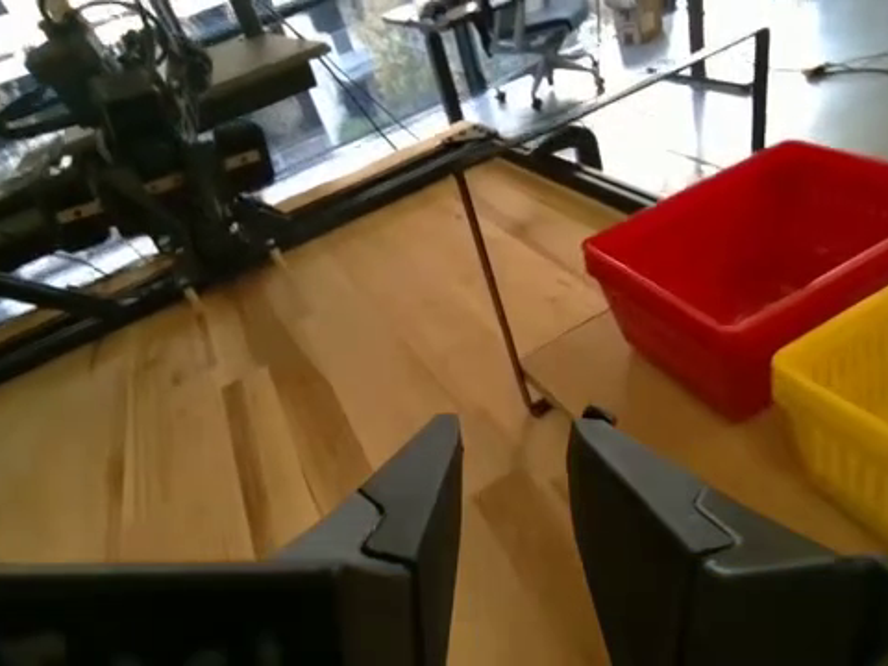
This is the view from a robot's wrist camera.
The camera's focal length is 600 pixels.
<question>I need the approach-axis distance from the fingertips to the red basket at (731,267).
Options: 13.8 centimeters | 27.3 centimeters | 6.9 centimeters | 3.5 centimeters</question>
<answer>27.3 centimeters</answer>
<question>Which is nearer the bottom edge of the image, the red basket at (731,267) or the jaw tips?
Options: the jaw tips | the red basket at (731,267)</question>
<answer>the jaw tips</answer>
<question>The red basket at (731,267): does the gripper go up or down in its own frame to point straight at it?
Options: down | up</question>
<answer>down</answer>
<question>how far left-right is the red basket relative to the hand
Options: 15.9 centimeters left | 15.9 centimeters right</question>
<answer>15.9 centimeters right</answer>
